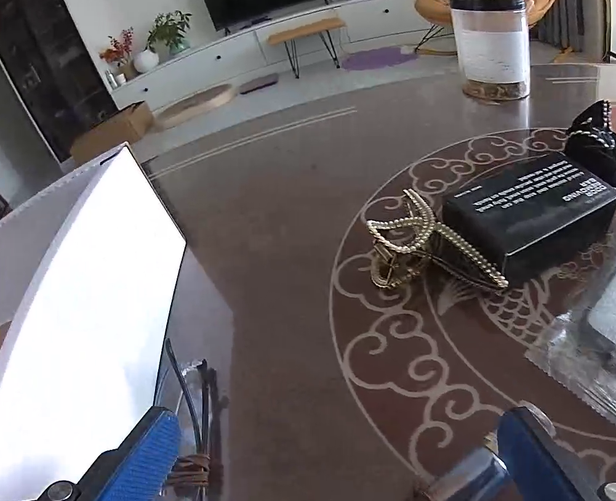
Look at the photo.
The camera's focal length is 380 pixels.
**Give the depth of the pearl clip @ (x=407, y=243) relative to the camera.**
20.8 cm

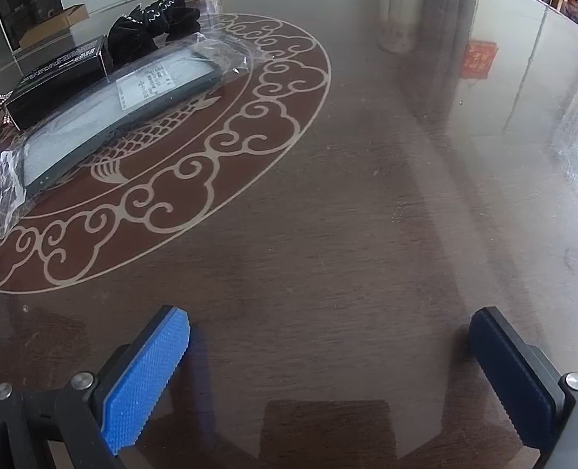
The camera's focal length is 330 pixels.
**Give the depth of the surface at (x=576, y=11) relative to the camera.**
41.2 cm

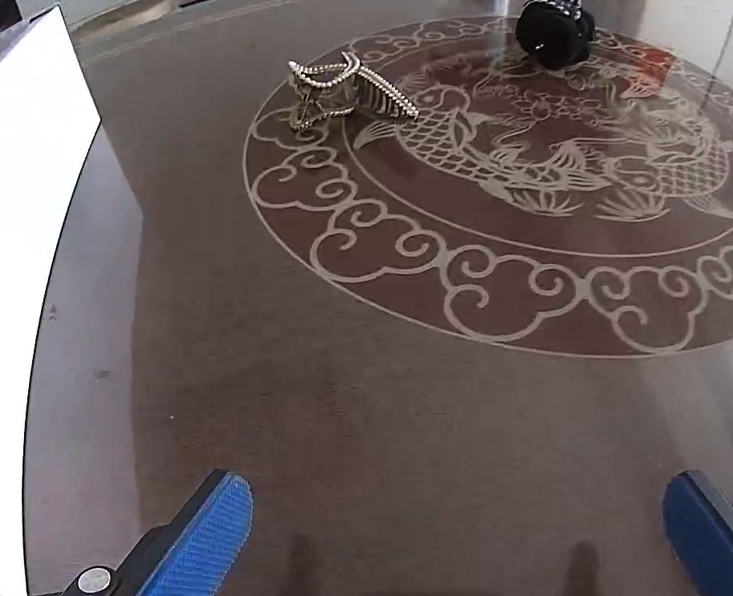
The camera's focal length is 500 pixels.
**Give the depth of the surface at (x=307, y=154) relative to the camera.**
25.8 cm

